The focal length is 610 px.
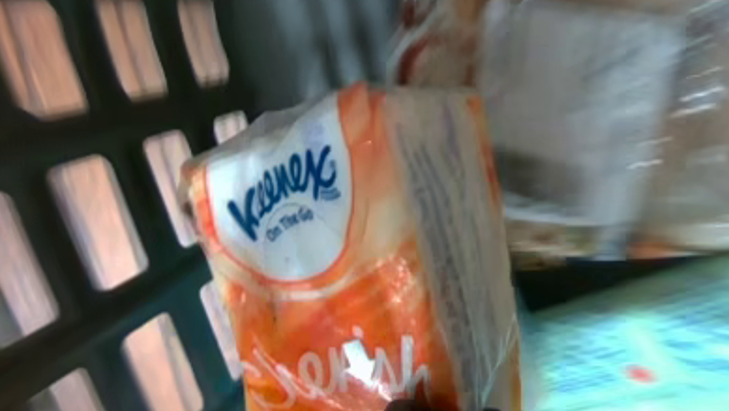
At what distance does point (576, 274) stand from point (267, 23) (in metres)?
0.107

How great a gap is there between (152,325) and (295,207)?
5.5 cm

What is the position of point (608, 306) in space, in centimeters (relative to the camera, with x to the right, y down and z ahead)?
(6.2, 2.6, 14.9)

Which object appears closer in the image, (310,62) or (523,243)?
(523,243)

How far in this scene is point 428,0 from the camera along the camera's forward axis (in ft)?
0.465

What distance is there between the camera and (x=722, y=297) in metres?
0.133

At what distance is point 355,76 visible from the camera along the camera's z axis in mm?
173

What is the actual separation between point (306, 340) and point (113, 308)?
4.6 centimetres

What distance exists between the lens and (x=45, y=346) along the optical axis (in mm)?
116

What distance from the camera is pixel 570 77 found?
0.416ft

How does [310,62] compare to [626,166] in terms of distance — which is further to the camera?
[310,62]

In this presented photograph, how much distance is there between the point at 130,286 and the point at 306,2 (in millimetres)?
87

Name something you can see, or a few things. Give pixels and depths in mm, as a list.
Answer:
- orange Kleenex pack (355, 314): 98 mm

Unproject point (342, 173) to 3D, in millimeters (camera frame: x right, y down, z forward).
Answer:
(-3, -5, 95)

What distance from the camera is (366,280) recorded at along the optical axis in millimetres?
95

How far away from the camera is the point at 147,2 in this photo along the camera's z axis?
144 millimetres

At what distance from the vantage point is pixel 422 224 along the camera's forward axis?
91 millimetres

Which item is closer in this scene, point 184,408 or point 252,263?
point 252,263
